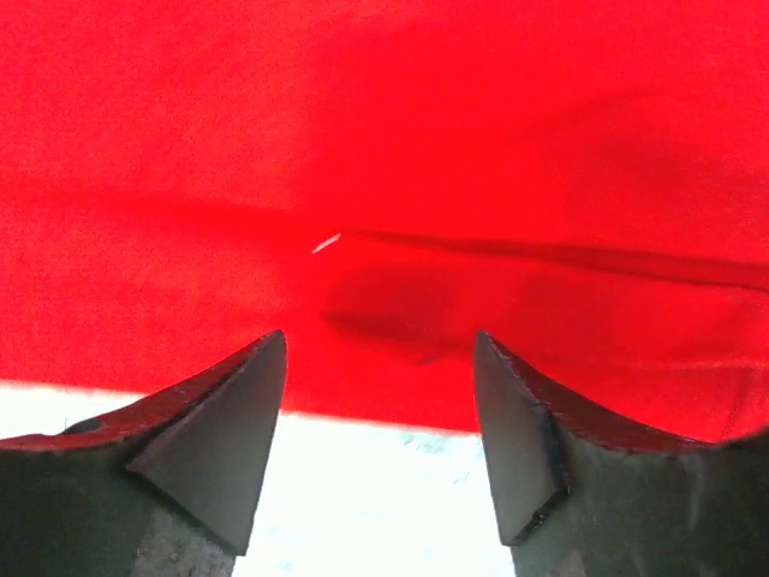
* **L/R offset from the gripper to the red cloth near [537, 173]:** 5.3 centimetres to the right
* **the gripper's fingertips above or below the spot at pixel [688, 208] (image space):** below
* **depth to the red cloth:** 15.9 centimetres
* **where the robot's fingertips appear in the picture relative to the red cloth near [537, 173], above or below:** below
